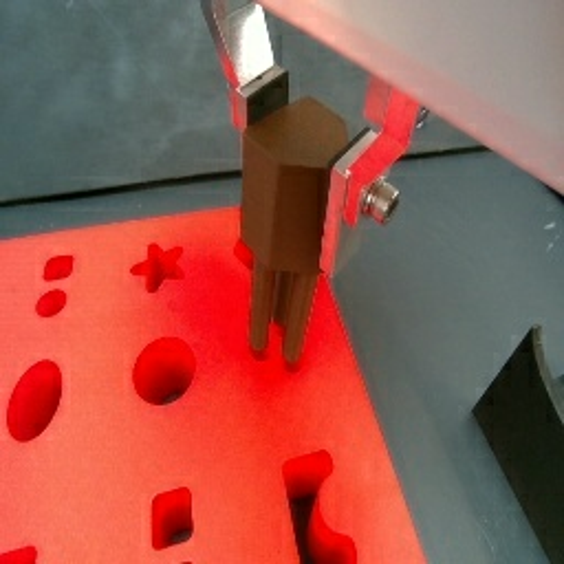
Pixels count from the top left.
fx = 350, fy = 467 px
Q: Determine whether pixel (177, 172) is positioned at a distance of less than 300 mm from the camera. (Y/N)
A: N
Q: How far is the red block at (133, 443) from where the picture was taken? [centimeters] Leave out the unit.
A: 17.6
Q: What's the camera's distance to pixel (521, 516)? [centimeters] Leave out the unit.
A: 21.5
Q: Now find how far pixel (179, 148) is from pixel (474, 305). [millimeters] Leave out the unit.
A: 312
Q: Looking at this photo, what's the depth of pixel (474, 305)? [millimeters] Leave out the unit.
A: 306
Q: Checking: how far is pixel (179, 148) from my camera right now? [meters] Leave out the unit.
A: 0.368
